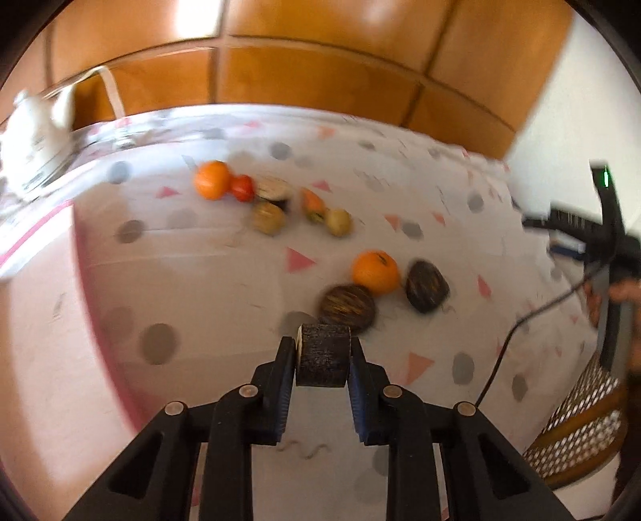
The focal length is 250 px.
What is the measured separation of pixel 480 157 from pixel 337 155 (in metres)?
0.37

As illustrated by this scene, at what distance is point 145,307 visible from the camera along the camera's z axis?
6.08 inches

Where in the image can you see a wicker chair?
(581,421)

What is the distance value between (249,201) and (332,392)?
200 millimetres

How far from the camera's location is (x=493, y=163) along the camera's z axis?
0.41 m

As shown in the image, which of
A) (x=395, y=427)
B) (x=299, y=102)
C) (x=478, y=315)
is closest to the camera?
(x=395, y=427)

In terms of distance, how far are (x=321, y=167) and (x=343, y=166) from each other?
34 millimetres

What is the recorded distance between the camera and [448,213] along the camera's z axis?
1.068 feet

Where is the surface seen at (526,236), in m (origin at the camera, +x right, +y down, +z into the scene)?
(0.392, -0.081, 0.335)

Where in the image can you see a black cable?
(510,335)

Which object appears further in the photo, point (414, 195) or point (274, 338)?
point (414, 195)

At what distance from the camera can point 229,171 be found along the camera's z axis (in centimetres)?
22.3

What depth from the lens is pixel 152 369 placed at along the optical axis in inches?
5.20

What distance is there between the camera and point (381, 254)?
200mm

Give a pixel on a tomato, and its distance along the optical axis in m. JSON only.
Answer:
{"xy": [242, 188], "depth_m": 0.227}

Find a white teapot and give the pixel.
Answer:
[34, 128]

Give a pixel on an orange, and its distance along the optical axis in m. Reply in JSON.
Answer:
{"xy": [375, 271], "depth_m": 0.189}

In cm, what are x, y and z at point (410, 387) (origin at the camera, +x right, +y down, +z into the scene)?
(7.0, 8.3, 16.6)

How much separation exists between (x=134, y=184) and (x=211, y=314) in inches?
8.21

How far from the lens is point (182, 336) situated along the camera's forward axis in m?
0.15

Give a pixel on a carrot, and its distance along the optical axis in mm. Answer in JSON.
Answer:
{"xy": [311, 200], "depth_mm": 247}

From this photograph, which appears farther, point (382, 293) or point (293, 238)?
point (293, 238)

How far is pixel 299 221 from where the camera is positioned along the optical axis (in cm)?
24.4
